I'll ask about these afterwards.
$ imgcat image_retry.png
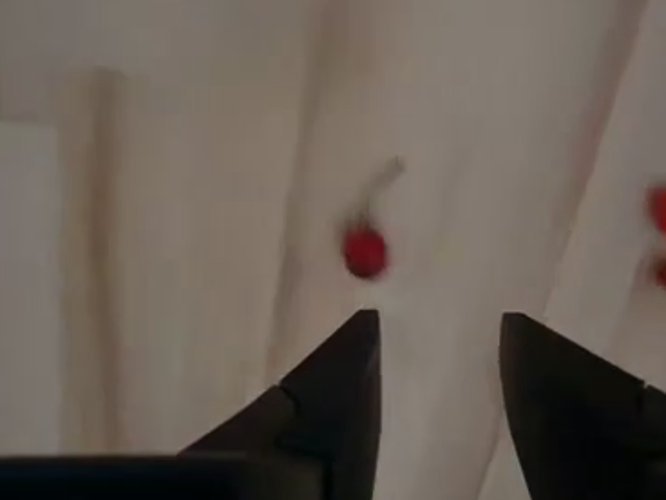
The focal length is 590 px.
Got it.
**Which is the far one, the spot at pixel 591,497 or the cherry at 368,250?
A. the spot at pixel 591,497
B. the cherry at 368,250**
B.

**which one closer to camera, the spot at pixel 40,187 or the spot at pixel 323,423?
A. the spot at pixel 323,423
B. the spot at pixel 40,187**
A.

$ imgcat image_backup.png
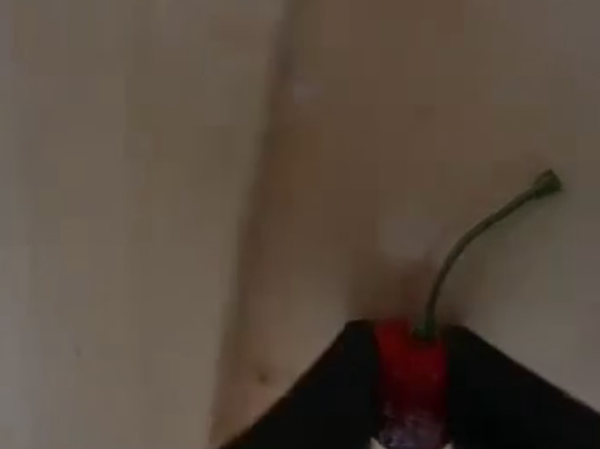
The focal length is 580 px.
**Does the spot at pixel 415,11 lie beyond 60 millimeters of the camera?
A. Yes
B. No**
A.

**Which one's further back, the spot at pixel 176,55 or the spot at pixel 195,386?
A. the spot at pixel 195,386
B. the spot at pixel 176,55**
A.

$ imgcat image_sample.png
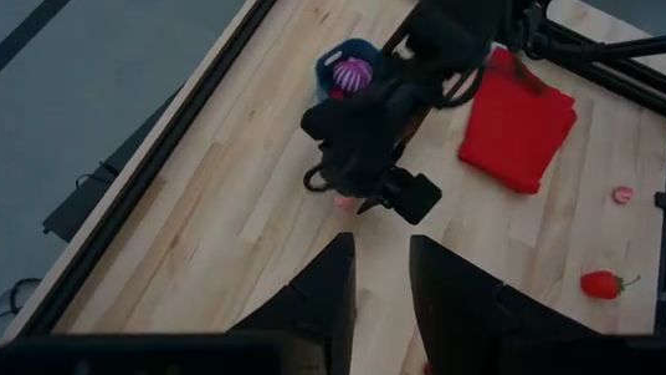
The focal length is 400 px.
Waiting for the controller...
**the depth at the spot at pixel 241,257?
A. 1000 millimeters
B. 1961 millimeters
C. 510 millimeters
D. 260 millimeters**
C.

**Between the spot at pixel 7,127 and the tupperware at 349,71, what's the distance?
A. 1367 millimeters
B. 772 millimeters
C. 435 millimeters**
A.

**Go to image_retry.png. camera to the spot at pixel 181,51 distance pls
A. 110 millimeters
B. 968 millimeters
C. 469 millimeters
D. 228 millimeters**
D.

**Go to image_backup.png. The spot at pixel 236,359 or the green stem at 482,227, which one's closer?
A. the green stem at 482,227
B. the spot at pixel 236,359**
A.

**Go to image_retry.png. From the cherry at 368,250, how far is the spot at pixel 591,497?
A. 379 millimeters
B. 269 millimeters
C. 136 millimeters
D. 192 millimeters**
D.

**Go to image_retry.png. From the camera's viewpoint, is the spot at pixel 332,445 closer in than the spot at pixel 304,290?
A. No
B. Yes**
B.

